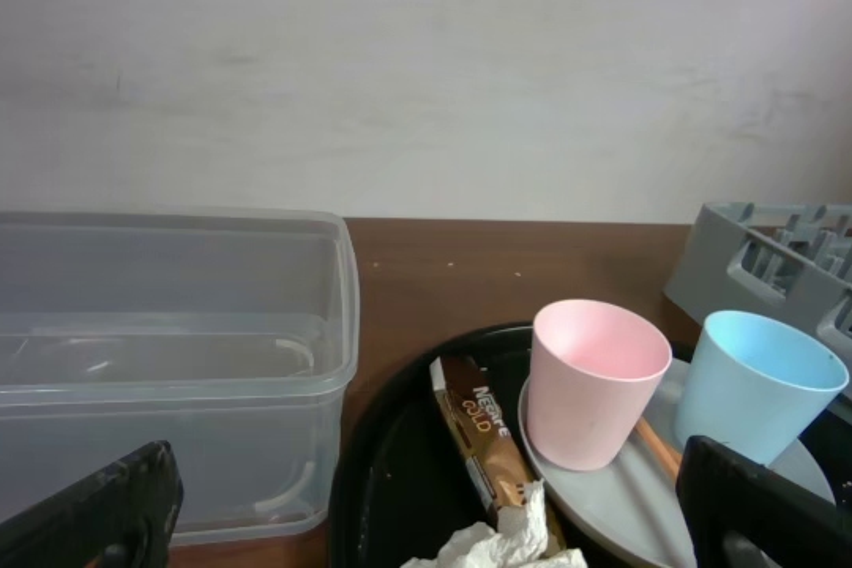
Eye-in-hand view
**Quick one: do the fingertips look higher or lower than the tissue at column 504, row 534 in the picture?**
higher

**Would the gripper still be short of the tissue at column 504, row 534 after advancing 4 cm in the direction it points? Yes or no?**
yes

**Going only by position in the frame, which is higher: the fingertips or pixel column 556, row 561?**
the fingertips

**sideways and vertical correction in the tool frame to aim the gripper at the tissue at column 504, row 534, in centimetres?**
3.2 cm right; 12.6 cm down

